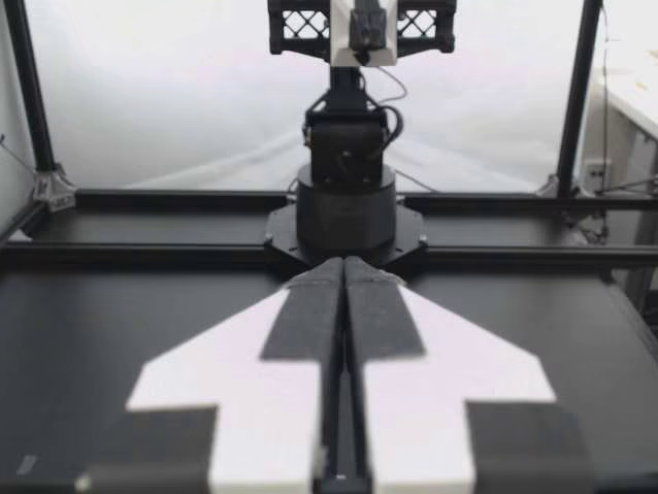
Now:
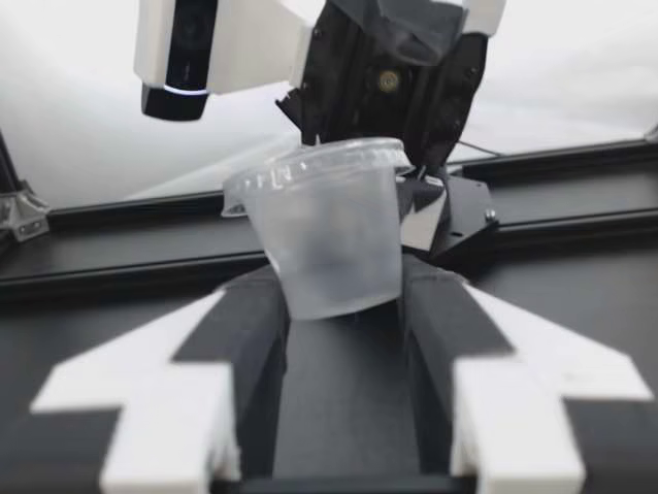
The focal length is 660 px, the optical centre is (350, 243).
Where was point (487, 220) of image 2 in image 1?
[420, 242]
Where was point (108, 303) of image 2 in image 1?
[143, 270]
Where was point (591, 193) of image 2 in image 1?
[493, 230]
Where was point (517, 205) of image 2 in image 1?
[441, 233]
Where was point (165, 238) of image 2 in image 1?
[177, 225]
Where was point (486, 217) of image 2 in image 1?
[419, 240]
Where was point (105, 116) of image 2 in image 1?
[127, 118]
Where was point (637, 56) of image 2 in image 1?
[540, 131]
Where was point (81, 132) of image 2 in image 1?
[106, 128]
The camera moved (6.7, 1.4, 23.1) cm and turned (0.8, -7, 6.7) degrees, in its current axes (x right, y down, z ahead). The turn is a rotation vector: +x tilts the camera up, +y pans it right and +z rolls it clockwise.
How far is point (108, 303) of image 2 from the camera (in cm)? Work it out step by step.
In image 1: (143, 270)
Lens distortion: small
With the camera's turn undone = (143, 270) rotated by (-0.8, 7, -6.7) degrees = (233, 297)
Parallax in x = 233 - 108 = 125 px
Pixels from centre = 233 - 350 = -117 px
Depth = (focal length * move right - pixels from centre * move ahead) / parallax = (660 * 6.7 - (-117) * 23.1) / 125 = (4422 - (-2702.7)) / 125 = 7124.7 / 125 = 57.0 cm
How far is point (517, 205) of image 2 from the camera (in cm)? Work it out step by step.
In image 1: (441, 233)
Lens distortion: small
With the camera's turn undone = (441, 233) rotated by (-0.8, 7, -6.7) degrees = (523, 226)
Parallax in y = 226 - 205 = 21 px
Pixels from centre = 226 - 243 = -17 px
Depth = (focal length * move down - pixels from centre * move ahead) / parallax = (660 * 1.4 - (-17) * 23.1) / 21 = (924 - (-392.7)) / 21 = 1316.7 / 21 = 62.7 cm
